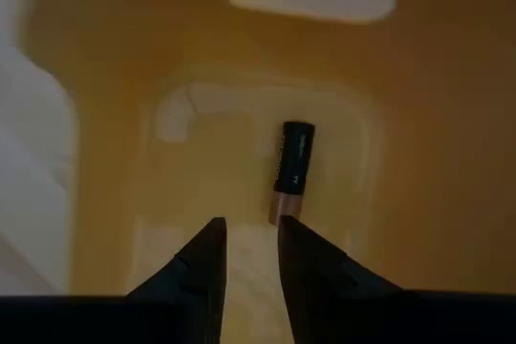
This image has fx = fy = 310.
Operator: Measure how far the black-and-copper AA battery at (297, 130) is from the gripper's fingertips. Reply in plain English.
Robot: Around 5.8 centimeters to the black-and-copper AA battery at (297, 130).
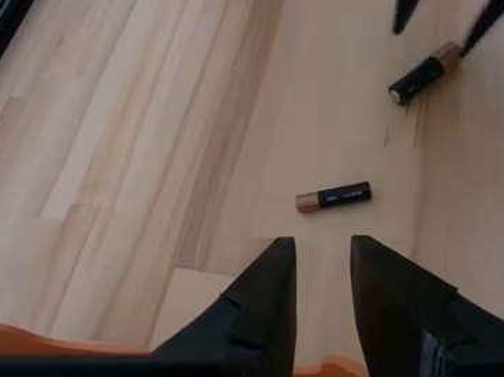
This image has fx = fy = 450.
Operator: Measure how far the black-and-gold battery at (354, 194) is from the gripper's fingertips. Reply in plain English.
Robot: Around 14.7 centimeters to the black-and-gold battery at (354, 194).
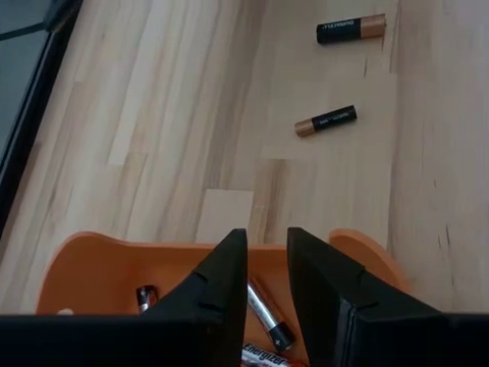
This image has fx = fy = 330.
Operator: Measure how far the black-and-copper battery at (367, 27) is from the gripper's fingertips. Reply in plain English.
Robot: Around 20.4 centimeters to the black-and-copper battery at (367, 27).
